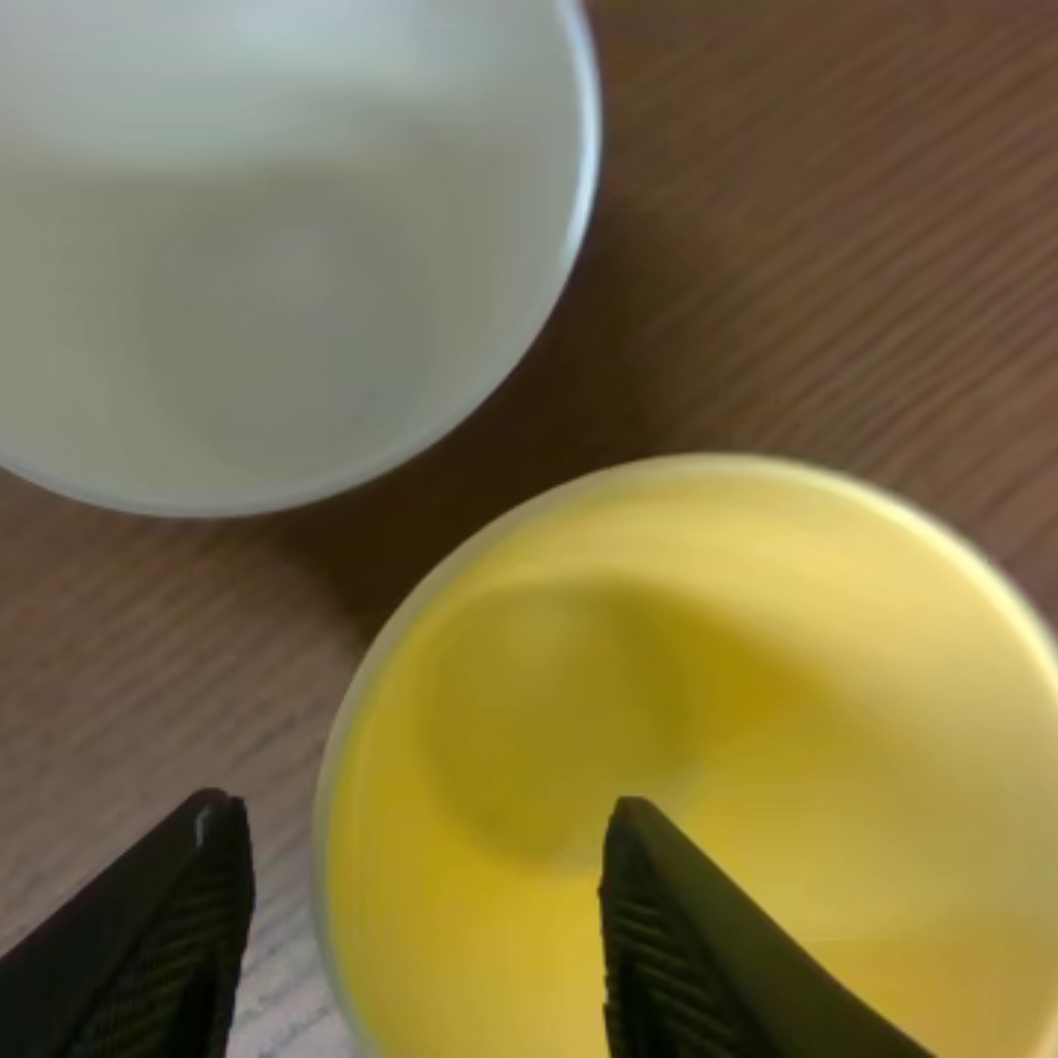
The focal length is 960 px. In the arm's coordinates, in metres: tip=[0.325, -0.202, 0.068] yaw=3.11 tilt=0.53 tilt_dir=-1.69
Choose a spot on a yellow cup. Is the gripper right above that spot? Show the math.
Yellow cup: pixel (721, 642)
Where the gripper would land: (408, 849)
Offset right in the image ≈ 0.055 m
Offset up in the image ≈ 0.022 m
Image right, in the arm's axes = (cos(yaw), sin(yaw)) = (cos(3.11), sin(3.11)) = (-1.000, 0.032)
Image up, in the arm's axes = (-sin(yaw), cos(yaw)) = (-0.032, -1.000)
Move = offset right · image right + offset up · image up = 0.055 · (-1.000, 0.032) + 0.022 · (-0.032, -1.000) = (-0.056, -0.020) m
Target = tip + move = (0.325, -0.202) + (-0.056, -0.020) = (0.269, -0.222) m
Length of the move = √((-0.056)² + (-0.020)²) = 0.059 m
Lined up (within 0.02 m)? 0.059 ≥ 0.02, so no
